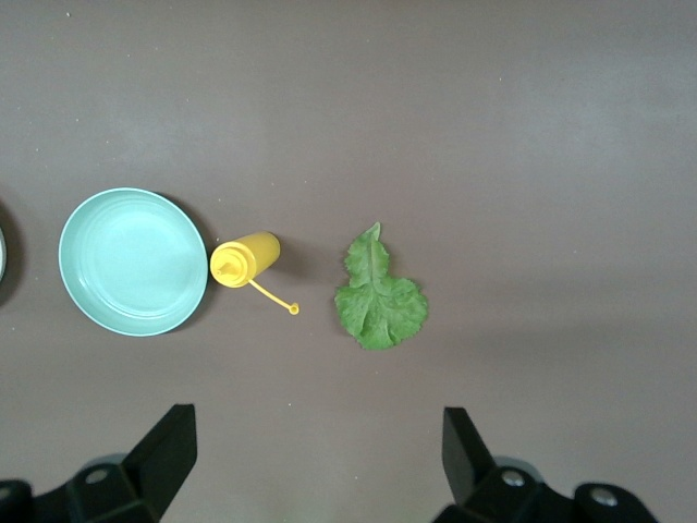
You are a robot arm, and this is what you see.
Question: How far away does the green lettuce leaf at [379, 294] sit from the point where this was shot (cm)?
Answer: Roughly 55.9 cm.

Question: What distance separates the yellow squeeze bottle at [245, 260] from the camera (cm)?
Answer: Maybe 42.0 cm.

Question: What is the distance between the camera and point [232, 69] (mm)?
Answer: Around 527 mm.

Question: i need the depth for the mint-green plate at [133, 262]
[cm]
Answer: Estimated at 56.7 cm.

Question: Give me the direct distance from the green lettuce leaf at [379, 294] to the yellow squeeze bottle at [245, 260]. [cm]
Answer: roughly 20.4 cm

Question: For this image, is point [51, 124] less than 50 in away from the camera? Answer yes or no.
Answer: yes

